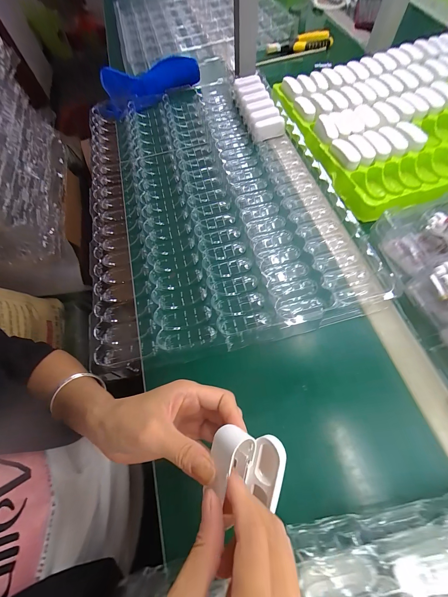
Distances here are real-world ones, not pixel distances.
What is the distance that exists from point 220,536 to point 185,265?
0.29 metres

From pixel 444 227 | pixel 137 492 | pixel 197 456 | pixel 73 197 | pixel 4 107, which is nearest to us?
pixel 197 456

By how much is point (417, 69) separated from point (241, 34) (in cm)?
37.3

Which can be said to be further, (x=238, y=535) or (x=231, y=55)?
(x=231, y=55)

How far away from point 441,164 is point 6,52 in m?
1.18

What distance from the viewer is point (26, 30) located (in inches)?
67.26

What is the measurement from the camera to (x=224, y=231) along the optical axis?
390mm

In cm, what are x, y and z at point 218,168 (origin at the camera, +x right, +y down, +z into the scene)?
(-1.1, -23.8, 44.4)

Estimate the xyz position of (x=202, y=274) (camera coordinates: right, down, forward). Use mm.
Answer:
(-31, -35, 354)

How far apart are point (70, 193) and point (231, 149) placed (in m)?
1.02

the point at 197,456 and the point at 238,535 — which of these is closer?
the point at 238,535

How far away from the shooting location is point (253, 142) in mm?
464

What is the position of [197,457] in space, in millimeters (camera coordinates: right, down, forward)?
(-20, 118, 179)

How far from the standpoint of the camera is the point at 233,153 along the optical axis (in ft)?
1.53

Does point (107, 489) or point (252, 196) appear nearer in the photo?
point (107, 489)

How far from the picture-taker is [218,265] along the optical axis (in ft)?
1.20

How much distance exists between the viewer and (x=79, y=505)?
27.7 cm

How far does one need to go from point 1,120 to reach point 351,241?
1005 mm

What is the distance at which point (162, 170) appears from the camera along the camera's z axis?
0.47 meters

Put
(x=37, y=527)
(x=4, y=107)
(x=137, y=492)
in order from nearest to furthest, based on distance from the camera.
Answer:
(x=37, y=527) → (x=137, y=492) → (x=4, y=107)

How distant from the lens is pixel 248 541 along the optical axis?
0.425 feet

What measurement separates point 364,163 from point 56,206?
906mm

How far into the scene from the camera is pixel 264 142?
1.534ft
